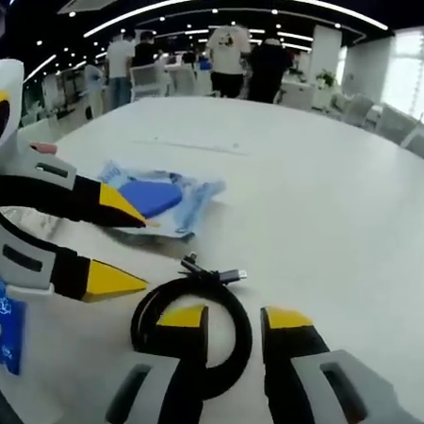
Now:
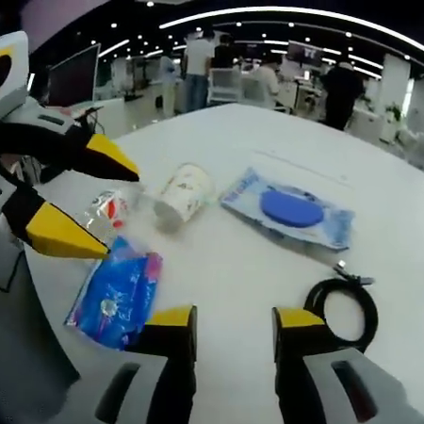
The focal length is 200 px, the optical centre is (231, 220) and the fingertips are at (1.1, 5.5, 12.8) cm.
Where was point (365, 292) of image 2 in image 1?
[228, 293]
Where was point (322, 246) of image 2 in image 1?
[165, 237]
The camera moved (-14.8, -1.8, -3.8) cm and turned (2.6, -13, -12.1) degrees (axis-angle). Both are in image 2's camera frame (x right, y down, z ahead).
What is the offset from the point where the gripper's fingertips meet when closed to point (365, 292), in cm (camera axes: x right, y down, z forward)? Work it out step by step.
Same point in image 1: (228, 293)
Lens distortion: too large to triangulate
Depth ~ 19.8 cm
Right of the camera ~ 16.7 cm
Down from the camera ~ 9.0 cm
From the fingertips = (right, down, depth) - fingertips = (16.7, 9.0, 19.8) - (1.1, 5.5, 12.8) = (15.6, 3.5, 7.0) cm
Is that point where the fingertips would close? no
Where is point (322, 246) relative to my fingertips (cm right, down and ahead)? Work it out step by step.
Same point in image 1: (165, 237)
Lens distortion: too large to triangulate
Depth ~ 24.4 cm
Right of the camera ~ 12.0 cm
Down from the camera ~ 3.4 cm
From the fingertips = (right, down, depth) - fingertips = (12.0, 3.4, 24.4) - (1.1, 5.5, 12.8) = (10.9, -2.1, 11.6) cm
Is that point where the fingertips would close? no
